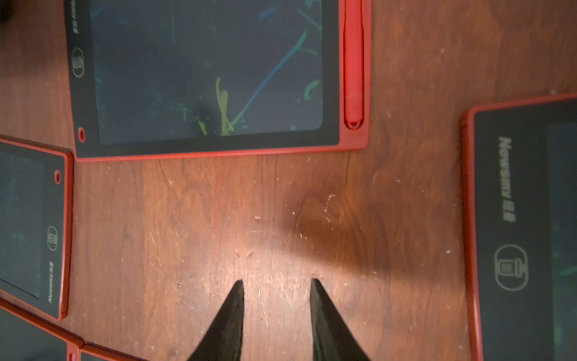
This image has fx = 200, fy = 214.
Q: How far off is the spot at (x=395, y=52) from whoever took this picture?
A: 4.1 inches
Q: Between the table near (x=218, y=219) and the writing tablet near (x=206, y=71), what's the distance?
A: 3.5 inches
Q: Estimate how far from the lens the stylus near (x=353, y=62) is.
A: 4.3 inches
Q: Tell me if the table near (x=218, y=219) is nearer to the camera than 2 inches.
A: No
